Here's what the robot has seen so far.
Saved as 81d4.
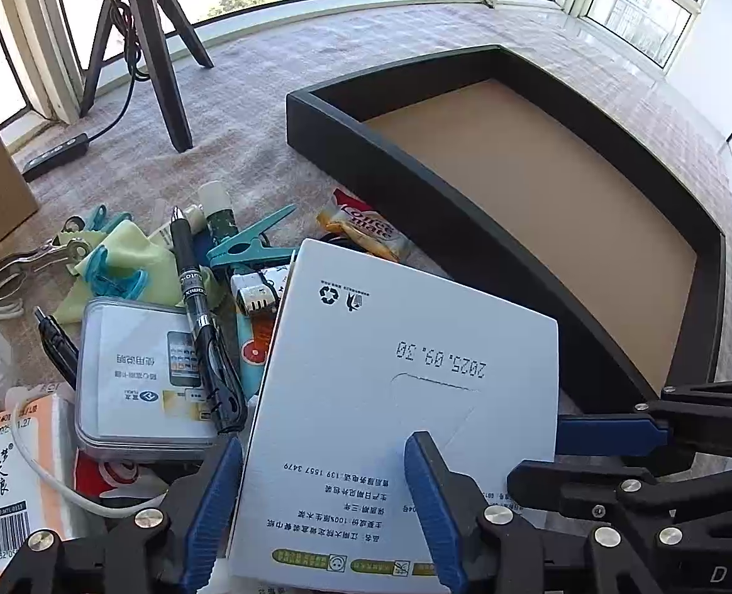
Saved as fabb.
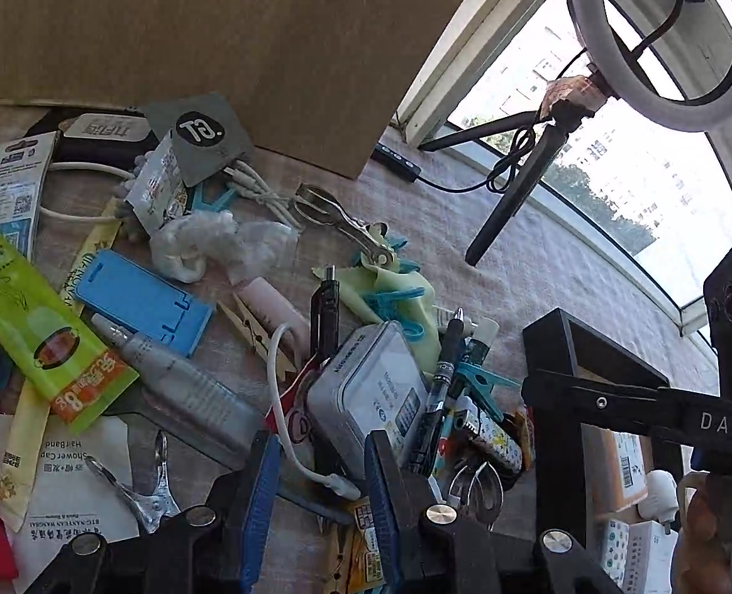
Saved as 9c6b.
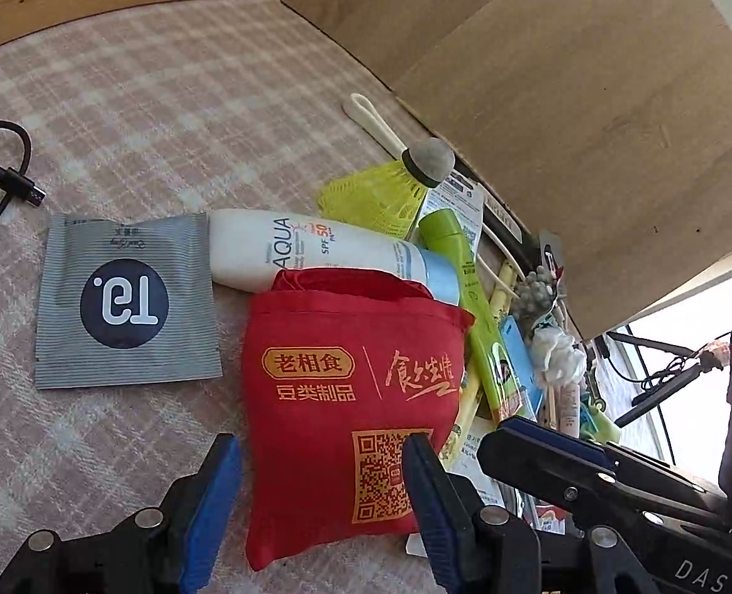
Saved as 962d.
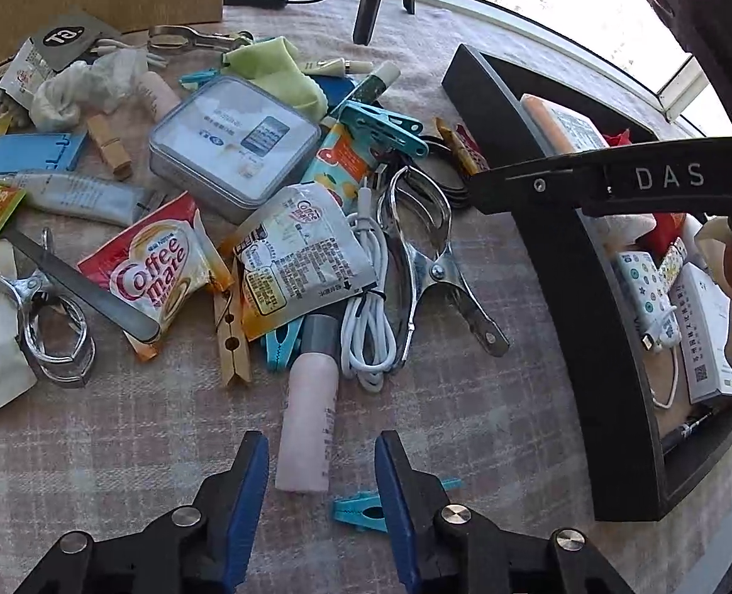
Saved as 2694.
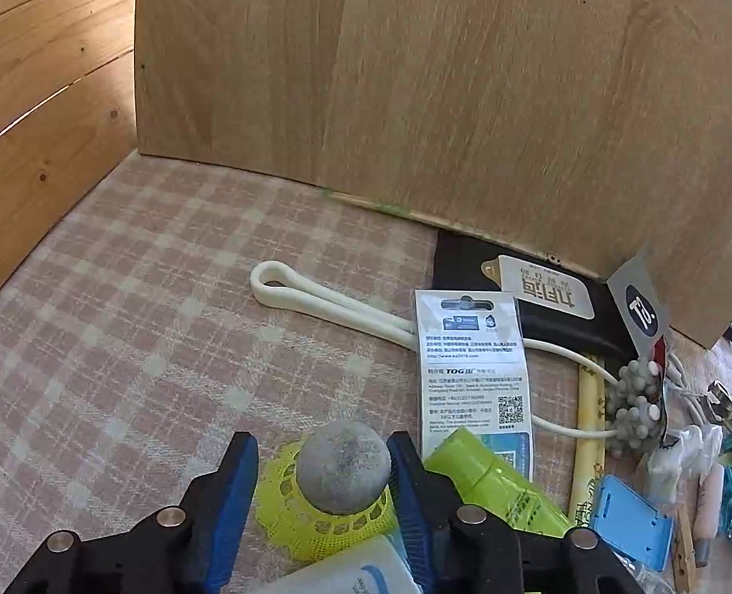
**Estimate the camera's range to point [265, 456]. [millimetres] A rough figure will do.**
157 mm.

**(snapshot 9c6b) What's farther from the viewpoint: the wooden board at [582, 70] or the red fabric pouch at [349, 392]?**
My answer is the wooden board.

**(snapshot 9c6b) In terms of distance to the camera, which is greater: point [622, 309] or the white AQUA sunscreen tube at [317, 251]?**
Point [622, 309] is the farther one.

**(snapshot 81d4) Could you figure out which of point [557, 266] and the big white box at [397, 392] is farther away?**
Looks like point [557, 266].

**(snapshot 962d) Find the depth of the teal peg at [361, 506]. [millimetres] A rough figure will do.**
The teal peg at [361, 506] sits about 135 mm away.

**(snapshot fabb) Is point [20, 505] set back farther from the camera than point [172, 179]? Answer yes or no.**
No

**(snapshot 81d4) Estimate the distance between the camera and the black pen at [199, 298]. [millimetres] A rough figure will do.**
165 mm or so.

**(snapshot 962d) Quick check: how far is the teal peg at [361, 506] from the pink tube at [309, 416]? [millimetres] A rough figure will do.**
About 43 mm.

